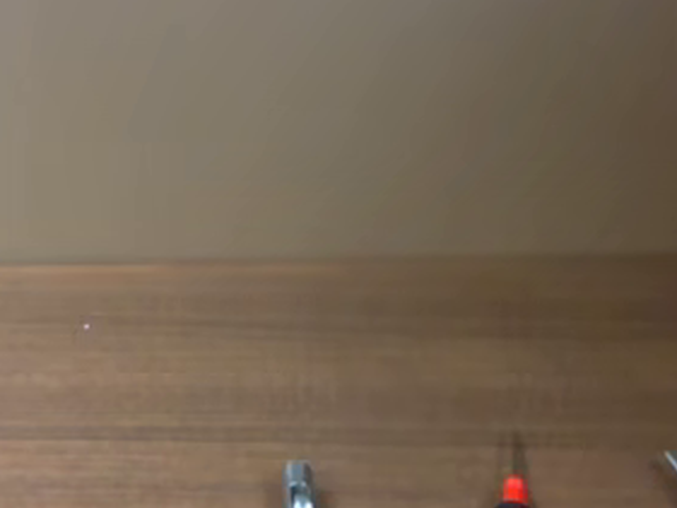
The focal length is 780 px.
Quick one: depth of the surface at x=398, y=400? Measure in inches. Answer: It's roughly 18.6 inches from the lens.
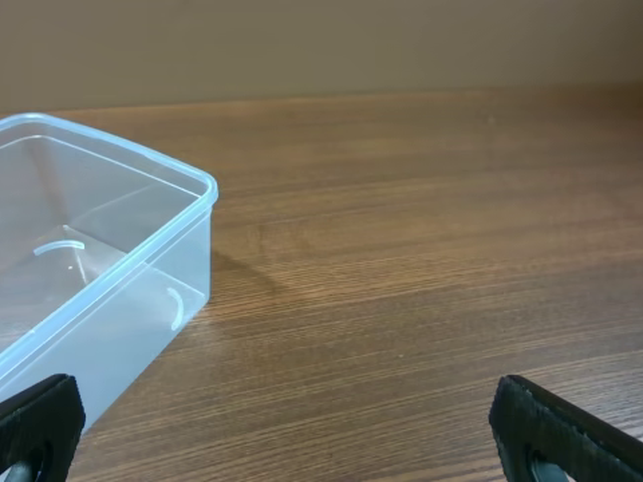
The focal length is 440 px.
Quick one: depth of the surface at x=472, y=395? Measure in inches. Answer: It's roughly 10.9 inches from the lens.
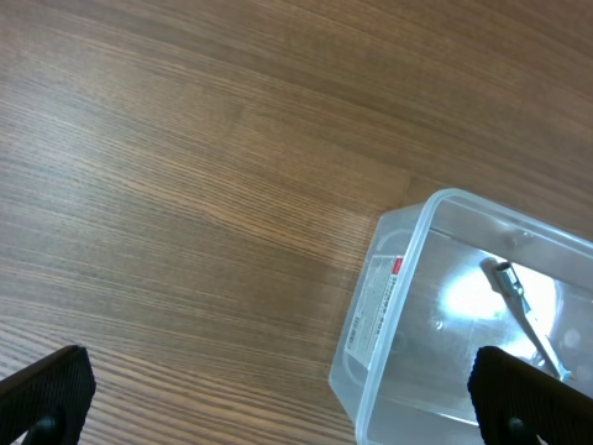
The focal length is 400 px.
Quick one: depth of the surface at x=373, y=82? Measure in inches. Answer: It's roughly 14.5 inches from the lens.
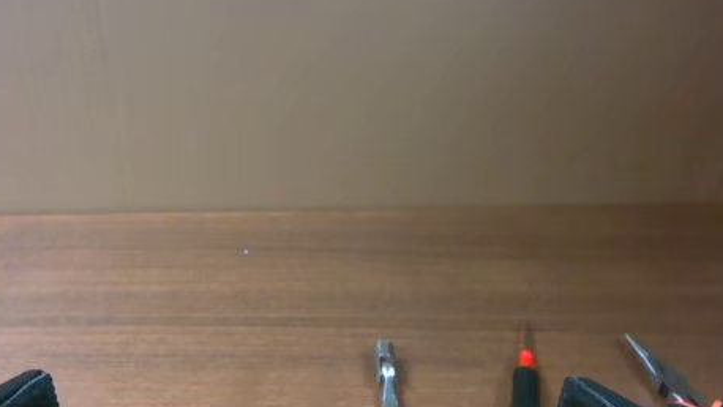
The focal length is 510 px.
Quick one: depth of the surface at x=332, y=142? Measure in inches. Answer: It's roughly 24.0 inches from the lens.
